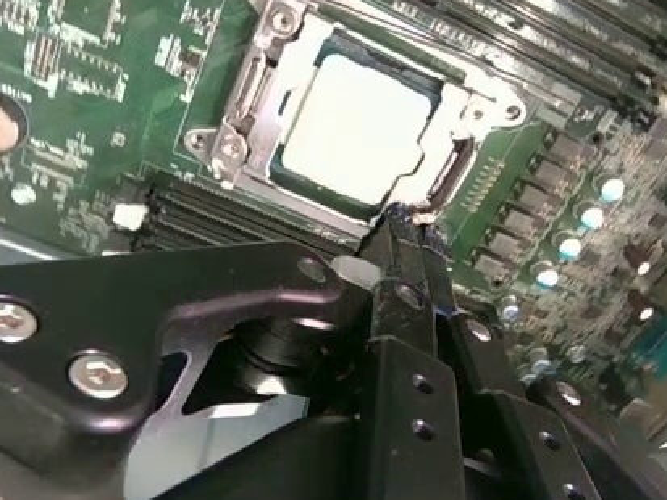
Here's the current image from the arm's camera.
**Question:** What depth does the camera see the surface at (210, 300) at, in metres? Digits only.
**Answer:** 0.091

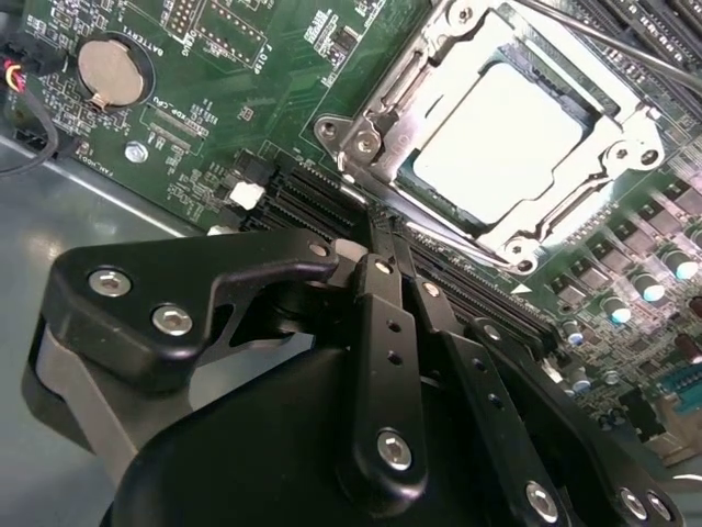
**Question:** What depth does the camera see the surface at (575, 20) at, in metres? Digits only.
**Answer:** 0.123

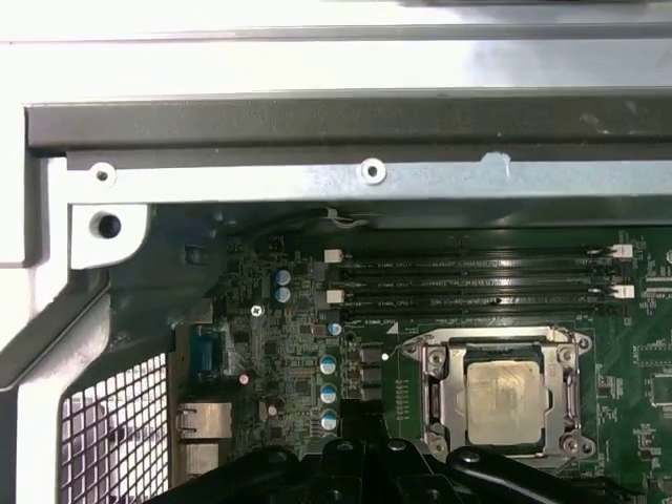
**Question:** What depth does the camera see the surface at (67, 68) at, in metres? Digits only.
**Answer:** 0.250

